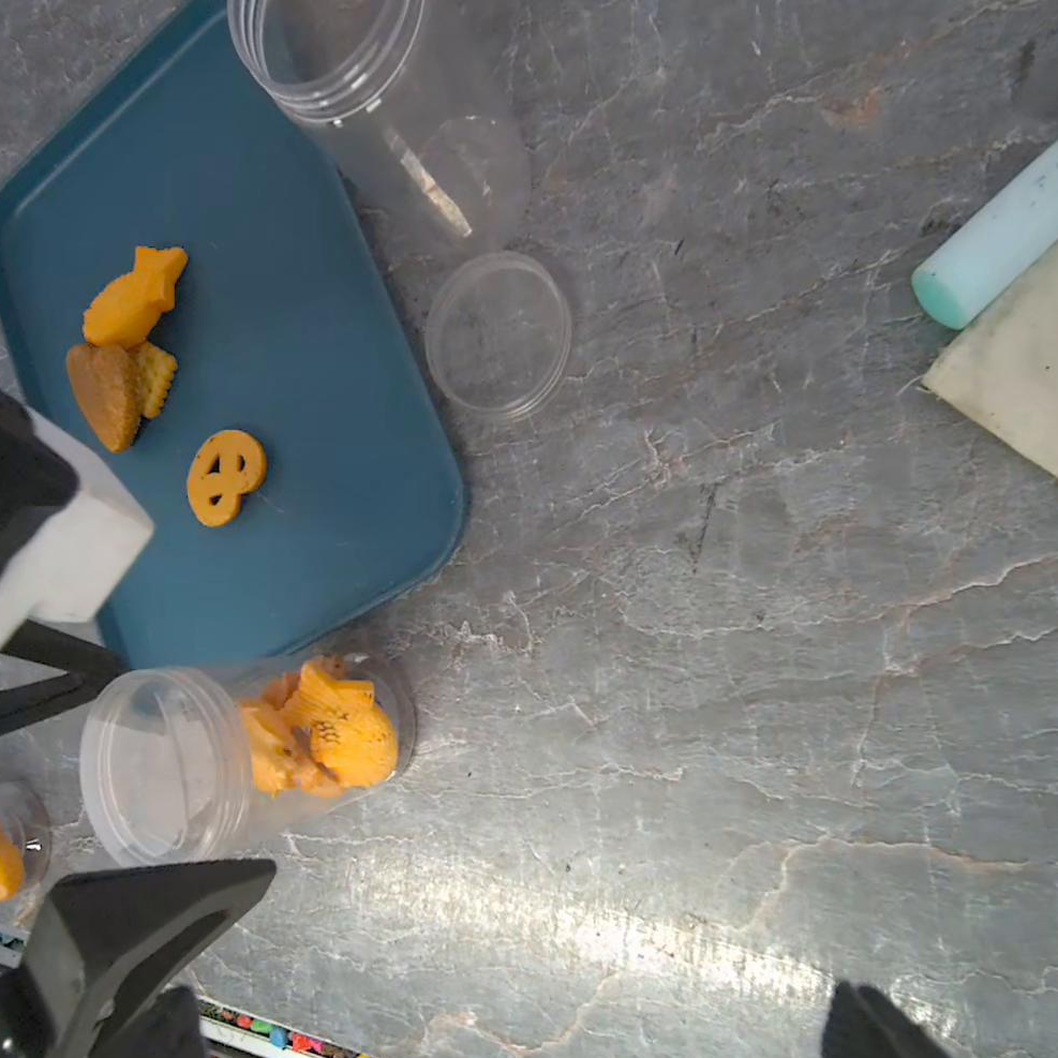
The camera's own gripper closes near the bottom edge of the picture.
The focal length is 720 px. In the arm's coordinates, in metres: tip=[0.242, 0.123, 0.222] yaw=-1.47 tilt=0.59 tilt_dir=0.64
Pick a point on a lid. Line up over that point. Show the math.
Lid: at (496, 341)
Where the gripper would land: (686, 776)
Gap right in the picture ≈ -0.082 m
Gap up in the picture ≈ 0.176 m
Picture right, in the arm's axes = (cos(yaw), sin(yaw)) = (cos(-1.47), sin(-1.47)) = (0.101, -0.995)
Picture up, in the arm's axes = (-sin(yaw), cos(yaw)) = (0.995, 0.101)
Move = gap right × picture right + gap up × picture up = -0.082 × (0.101, -0.995) + 0.176 × (0.995, 0.101) = (0.167, 0.099) m
Target = tip + move = (0.242, 0.123) + (0.167, 0.099) = (0.409, 0.222) m
Distance to move = √(0.167² + 0.099²) = 0.194 m
Lined up already (within 0.02 m)? 0.194 ≥ 0.02, so no
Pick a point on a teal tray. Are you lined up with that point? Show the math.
Teal tray: at (175, 163)
Where the gripper would land: (686, 776)
Gap right in the picture ≈ -0.264 m
Gap up in the picture ≈ 0.289 m
Picture right, in the arm's axes = (cos(yaw), sin(yaw)) = (cos(-1.47), sin(-1.47)) = (0.101, -0.995)
Picture up, in the arm's axes = (-sin(yaw), cos(yaw)) = (0.995, 0.101)
Move = gap right × picture right + gap up × picture up = -0.264 × (0.101, -0.995) + 0.289 × (0.995, 0.101) = (0.261, 0.292) m
Target = tip + move = (0.242, 0.123) + (0.261, 0.292) = (0.503, 0.415) m
Distance to move = √(0.261² + 0.292²) = 0.392 m
Lined up (within 0.02 m)? 0.392 ≥ 0.02, so no
